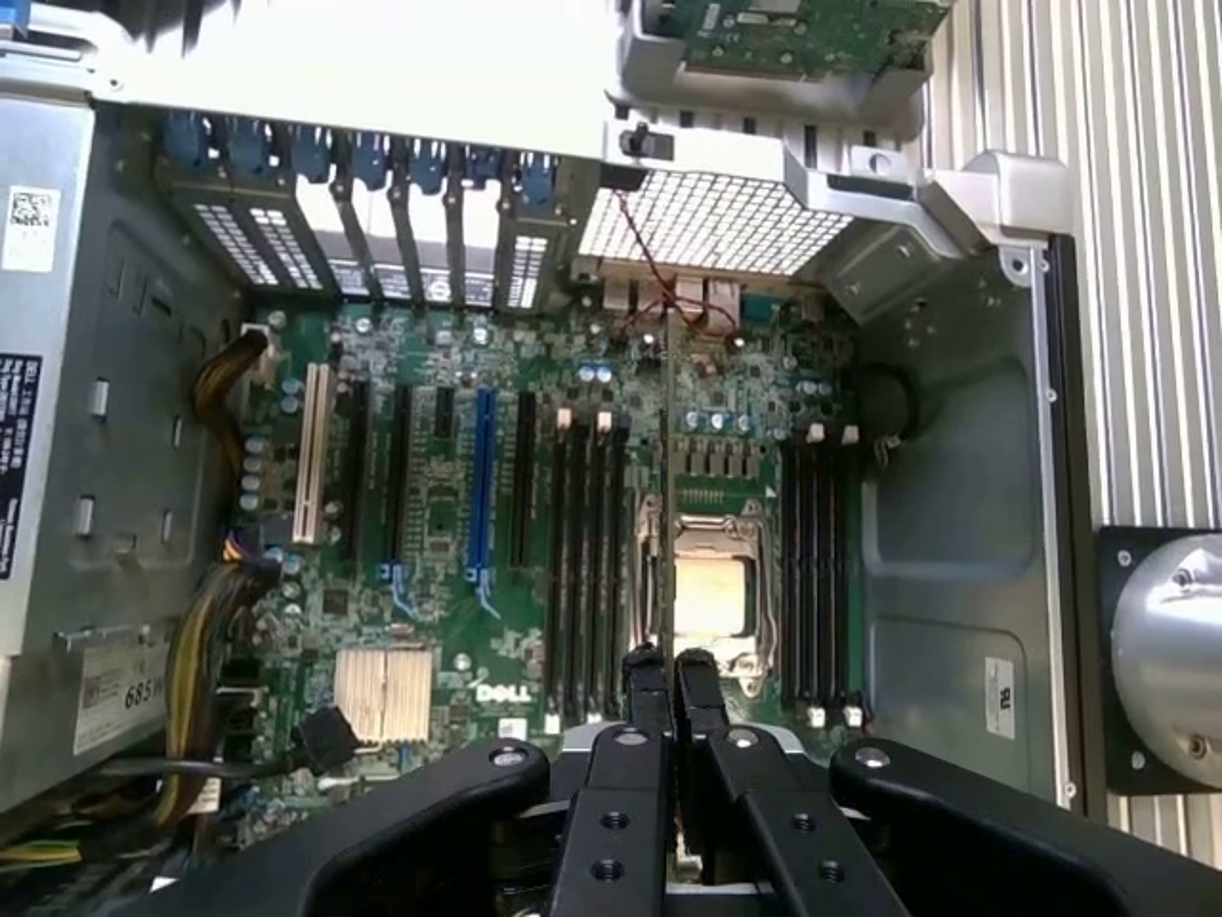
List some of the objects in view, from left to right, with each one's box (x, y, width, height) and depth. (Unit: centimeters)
1. black power cable bundle: [0, 560, 279, 309]; 27.3 cm
2. black power cable bundle: [193, 329, 76, 152]; 30.1 cm
3. green circuit board: [237, 302, 616, 540]; 35.6 cm
4. black cable connector: [288, 707, 71, 69]; 30.7 cm
5. green circuit board: [668, 0, 281, 80]; 41.3 cm
6. black mounting plate: [1096, 525, 120, 272]; 44.4 cm
7. silver metal cylinder: [1111, 535, 111, 252]; 43.2 cm

